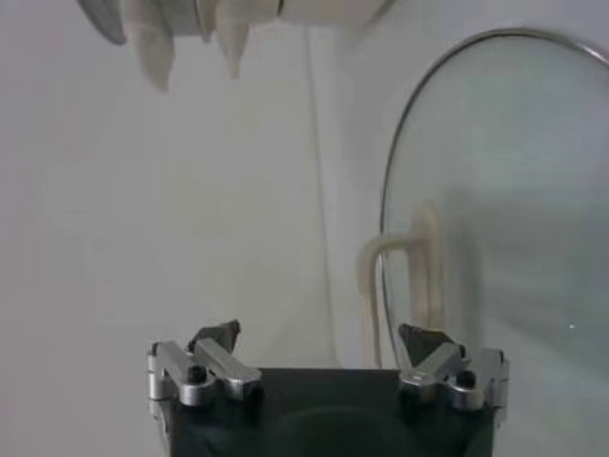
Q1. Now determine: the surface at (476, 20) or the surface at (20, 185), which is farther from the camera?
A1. That's the surface at (20, 185).

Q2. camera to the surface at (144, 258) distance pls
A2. Maybe 608 millimetres.

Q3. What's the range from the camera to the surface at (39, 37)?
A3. Maybe 569 millimetres.

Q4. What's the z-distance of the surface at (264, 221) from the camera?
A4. 621 millimetres.

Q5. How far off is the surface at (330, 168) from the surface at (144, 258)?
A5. Roughly 306 millimetres.

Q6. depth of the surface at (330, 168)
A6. Around 553 millimetres.

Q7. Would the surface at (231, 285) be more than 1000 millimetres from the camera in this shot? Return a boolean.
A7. false

